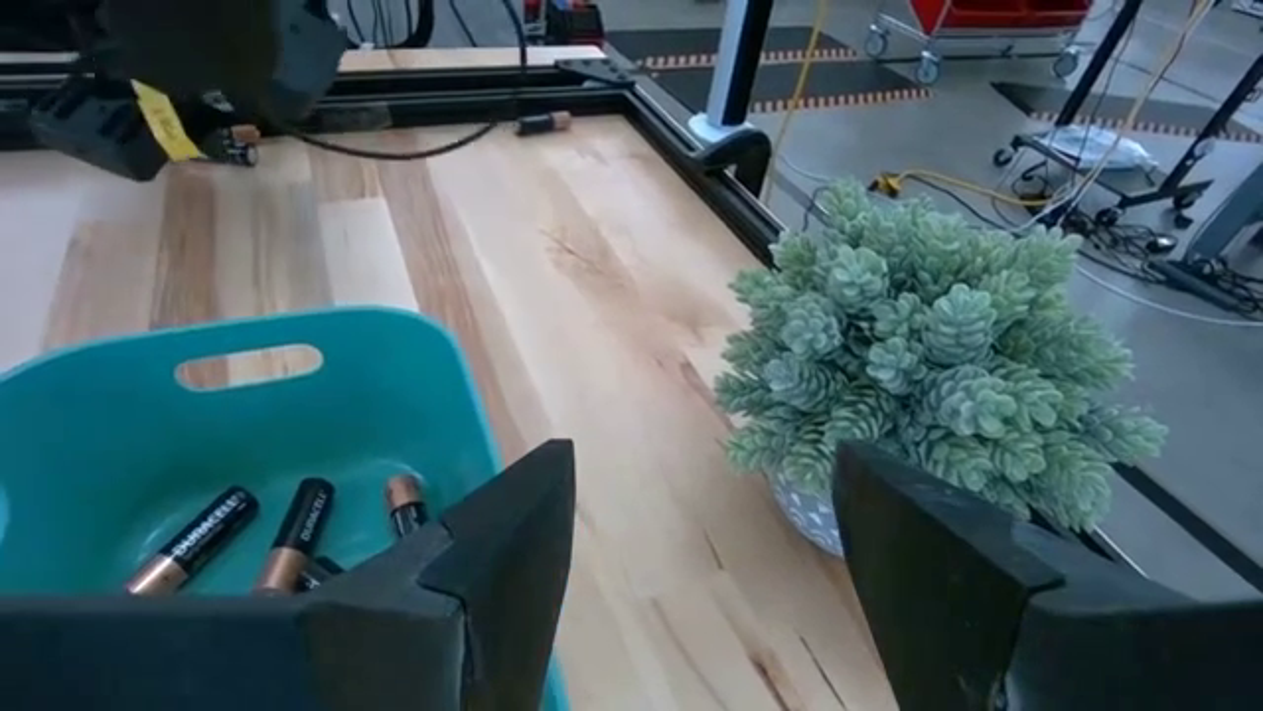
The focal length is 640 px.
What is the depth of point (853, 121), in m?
3.008
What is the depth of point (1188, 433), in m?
1.740
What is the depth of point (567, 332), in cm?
36.4
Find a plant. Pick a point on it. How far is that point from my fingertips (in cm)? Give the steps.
Where the fingertips would meet: at (703, 467), depth ≈ 10.9 cm
Plant: at (918, 348), depth ≈ 20.2 cm
Forward = object depth − fingertip depth = 20.2 − 10.9 = 9.3 cm
Right of the fingertips ≈ 7.7 cm
Down from the fingertips ≈ -2.1 cm
Distance = √(forward² + right² + down²) = √(9.3² + 7.7² + (-2.1)²) = 12.3 cm
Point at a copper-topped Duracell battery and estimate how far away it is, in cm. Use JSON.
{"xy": [190, 550], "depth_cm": 22.8}
